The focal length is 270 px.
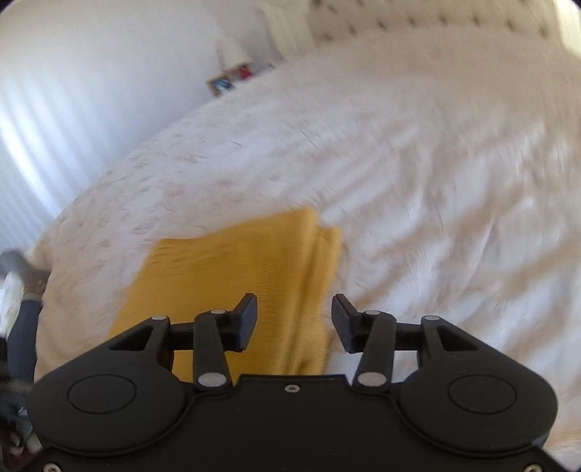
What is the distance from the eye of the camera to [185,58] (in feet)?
4.37

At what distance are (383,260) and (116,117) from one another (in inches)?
62.67

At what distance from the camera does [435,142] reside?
12.09 inches

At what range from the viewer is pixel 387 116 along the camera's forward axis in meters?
0.41

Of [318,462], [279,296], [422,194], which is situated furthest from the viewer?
[422,194]

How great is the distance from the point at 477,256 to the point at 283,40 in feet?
5.27

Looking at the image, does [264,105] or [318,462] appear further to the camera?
[264,105]

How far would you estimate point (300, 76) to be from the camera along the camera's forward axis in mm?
866

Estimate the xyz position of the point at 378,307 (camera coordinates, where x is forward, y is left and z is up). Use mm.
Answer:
(178, -59, -48)

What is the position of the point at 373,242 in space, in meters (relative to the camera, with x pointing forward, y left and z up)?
(0.223, -0.068, -0.002)

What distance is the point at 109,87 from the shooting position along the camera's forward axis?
1.06 metres

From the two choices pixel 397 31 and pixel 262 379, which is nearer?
pixel 262 379

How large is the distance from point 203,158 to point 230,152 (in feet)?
0.25

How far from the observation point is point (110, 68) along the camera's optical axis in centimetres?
101.7

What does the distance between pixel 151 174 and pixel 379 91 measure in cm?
58.0

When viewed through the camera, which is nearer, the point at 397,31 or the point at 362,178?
the point at 362,178

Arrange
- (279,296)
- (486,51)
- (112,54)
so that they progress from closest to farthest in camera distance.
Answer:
(279,296), (486,51), (112,54)

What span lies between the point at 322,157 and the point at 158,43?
161.9cm

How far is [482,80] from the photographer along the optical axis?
409mm

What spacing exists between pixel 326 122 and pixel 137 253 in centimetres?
39.3

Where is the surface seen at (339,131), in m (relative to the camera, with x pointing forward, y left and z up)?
(0.414, -0.075, 0.179)

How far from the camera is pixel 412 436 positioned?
3.8cm

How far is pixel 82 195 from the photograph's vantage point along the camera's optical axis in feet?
2.24
